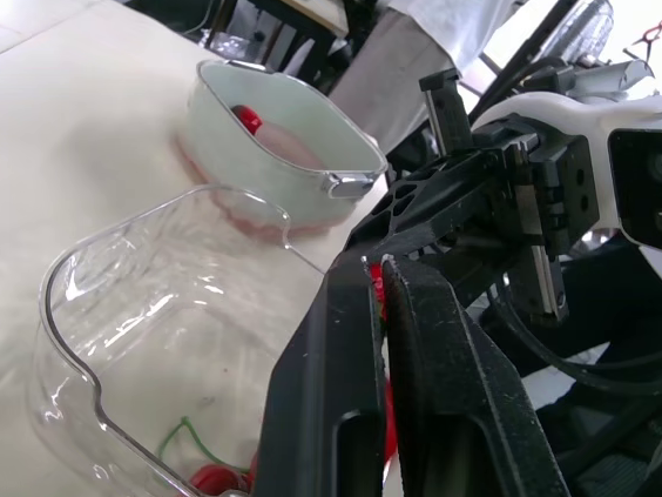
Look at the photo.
How far is point (235, 217) from where the picture was taken? A rough figure will do. Write numbers in words.
Thirty-six centimetres.
Ranking point (160, 187) and the pink colander seen at (308, 152) by distance from the camera, which comes out farther?
The pink colander seen at (308, 152).
How far away from the viewer does point (28, 395) sit? A rough figure will do. Write numbers in words.
Twenty centimetres.
Is it point (563, 490) or point (635, 229) that's farther from the camera?
Point (635, 229).
quick check: point (7, 326) or point (465, 370) closer to cam?
Point (465, 370).
Let me check the distance from point (235, 217) to the pink colander seen at (308, 152). A rough figure will do. Write numbers in words.
Fifteen centimetres.
